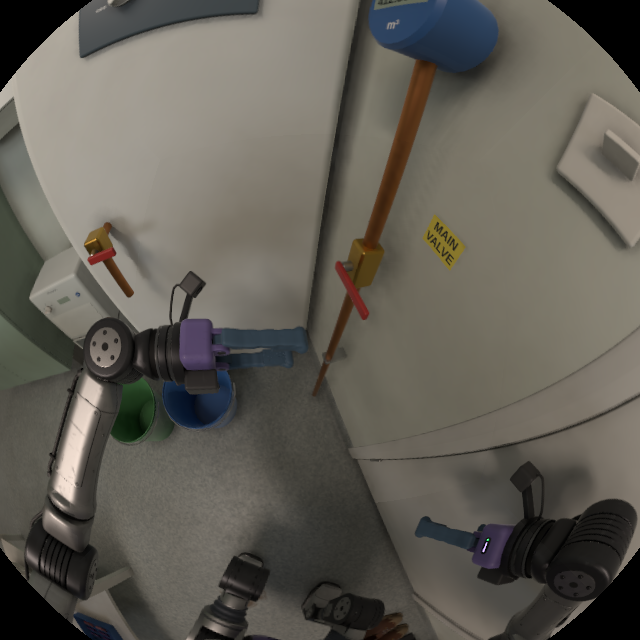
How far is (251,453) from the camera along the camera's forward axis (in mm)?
815

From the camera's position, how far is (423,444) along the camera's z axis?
368 mm

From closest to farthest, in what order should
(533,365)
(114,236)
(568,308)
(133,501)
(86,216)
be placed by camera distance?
(568,308), (533,365), (86,216), (114,236), (133,501)

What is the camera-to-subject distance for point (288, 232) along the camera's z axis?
505 mm

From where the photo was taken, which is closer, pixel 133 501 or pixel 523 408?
pixel 523 408

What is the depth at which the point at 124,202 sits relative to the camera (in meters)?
0.28

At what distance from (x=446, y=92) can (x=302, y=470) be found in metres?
1.09

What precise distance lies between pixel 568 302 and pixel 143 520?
1364 millimetres

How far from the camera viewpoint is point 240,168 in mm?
338

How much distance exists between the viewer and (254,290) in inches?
24.66

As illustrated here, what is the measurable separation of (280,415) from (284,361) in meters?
0.71

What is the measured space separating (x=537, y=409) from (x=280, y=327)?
777 mm

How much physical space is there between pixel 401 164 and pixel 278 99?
0.24 metres

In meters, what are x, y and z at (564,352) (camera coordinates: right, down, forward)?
(0.214, 0.029, 0.126)

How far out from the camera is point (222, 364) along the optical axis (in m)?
0.27

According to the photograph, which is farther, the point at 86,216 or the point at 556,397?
the point at 86,216

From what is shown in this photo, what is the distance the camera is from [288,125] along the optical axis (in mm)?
298

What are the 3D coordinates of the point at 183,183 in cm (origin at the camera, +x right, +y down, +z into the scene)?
(-23.7, -23.7, 31.5)

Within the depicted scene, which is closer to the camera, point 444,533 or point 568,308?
point 568,308

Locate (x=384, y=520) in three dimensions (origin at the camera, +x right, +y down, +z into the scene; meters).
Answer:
(0.257, 0.800, 0.680)

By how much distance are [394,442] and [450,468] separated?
17.2cm

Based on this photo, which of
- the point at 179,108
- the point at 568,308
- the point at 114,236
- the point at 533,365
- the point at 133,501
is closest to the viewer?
the point at 568,308

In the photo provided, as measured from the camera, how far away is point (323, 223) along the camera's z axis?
0.58 meters
